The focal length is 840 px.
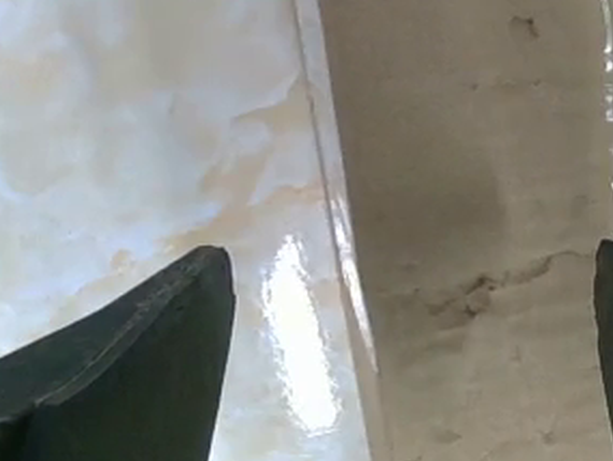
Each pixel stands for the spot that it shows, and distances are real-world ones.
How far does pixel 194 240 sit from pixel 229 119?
4.0 centimetres

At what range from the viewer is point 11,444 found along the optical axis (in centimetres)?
7.5

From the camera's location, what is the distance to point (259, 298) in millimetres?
283

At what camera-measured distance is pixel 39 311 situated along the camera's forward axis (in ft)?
0.92

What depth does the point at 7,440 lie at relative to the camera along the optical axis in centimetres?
7.4

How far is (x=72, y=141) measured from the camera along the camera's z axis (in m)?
0.27

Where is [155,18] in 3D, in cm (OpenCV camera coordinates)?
(-4.6, -6.5, 25.8)

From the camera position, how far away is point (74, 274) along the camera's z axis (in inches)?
10.91

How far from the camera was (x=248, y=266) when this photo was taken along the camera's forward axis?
0.28 m

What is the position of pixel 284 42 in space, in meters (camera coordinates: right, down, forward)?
(-0.007, -0.059, 0.262)

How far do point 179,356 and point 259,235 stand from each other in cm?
15.8

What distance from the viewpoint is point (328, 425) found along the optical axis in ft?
0.97

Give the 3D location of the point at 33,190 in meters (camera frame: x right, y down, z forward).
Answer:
(-0.083, -0.013, 0.269)

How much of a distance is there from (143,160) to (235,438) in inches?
3.90

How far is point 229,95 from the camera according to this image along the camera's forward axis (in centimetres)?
26.5

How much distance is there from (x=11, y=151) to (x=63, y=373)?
188mm
